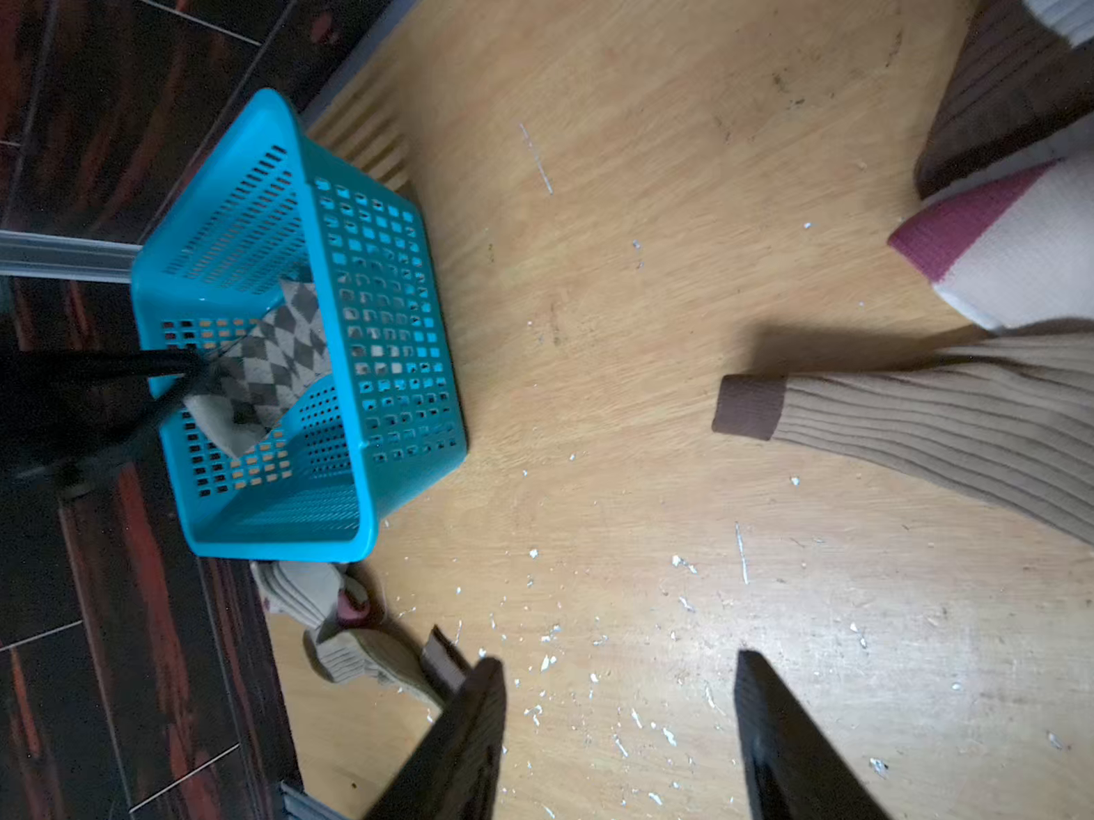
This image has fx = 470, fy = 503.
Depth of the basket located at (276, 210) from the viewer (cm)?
36
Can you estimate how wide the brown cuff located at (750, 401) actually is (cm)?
3
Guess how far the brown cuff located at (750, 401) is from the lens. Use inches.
8
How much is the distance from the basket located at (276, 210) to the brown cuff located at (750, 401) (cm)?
38
